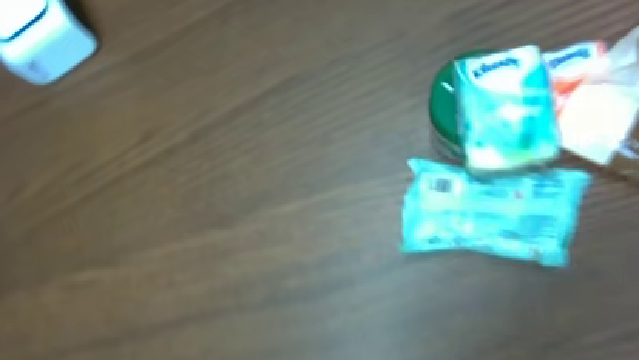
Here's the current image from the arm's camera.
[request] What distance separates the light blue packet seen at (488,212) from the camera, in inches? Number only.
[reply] 15.9
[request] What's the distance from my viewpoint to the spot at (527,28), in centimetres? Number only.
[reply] 44.5
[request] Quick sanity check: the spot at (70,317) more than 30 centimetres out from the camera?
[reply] Yes
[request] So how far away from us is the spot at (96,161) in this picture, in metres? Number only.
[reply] 0.519
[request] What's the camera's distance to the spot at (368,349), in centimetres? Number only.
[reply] 42.9
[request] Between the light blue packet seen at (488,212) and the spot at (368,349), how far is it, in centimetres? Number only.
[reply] 15.0
